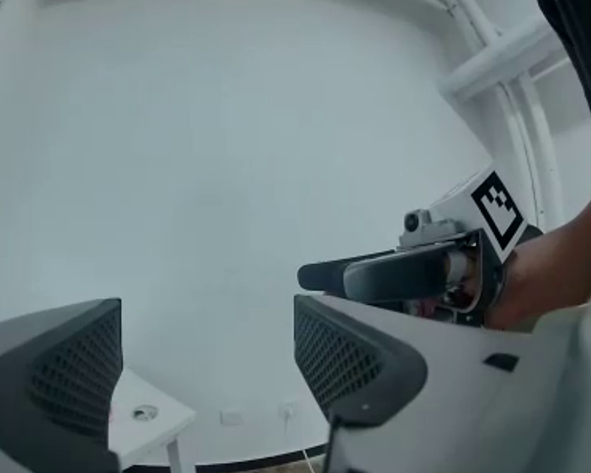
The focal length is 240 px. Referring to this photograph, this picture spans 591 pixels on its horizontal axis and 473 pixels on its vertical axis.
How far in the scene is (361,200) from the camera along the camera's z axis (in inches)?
50.91

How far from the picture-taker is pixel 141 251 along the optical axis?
2.949 feet

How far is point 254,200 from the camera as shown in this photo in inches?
42.62

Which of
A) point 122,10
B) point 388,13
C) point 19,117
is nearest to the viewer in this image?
point 19,117

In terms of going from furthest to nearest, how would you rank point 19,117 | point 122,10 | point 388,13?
point 388,13
point 122,10
point 19,117

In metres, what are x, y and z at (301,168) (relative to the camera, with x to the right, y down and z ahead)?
(0.036, -0.328, 1.169)

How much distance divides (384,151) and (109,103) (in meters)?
1.526

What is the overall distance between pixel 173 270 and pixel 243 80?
1.015 metres

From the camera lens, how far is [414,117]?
148.3cm

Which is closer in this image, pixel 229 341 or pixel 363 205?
pixel 229 341

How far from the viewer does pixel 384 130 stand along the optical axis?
54.13 inches

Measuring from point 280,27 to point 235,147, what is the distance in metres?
0.893

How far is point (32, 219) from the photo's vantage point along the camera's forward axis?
2.256ft

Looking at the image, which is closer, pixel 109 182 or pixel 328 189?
pixel 109 182

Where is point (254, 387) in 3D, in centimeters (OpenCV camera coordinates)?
(-15.2, 71.1, 108.2)

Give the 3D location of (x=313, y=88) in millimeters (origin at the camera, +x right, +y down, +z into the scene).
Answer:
(142, -810, 1212)

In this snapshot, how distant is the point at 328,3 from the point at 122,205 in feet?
6.354

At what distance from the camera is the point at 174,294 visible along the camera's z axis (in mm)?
953

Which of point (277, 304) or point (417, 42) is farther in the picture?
point (417, 42)

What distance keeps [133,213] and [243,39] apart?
115.1 cm

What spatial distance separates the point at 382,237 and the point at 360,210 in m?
0.197

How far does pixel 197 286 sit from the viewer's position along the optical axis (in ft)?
3.242

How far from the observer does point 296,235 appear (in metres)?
1.156
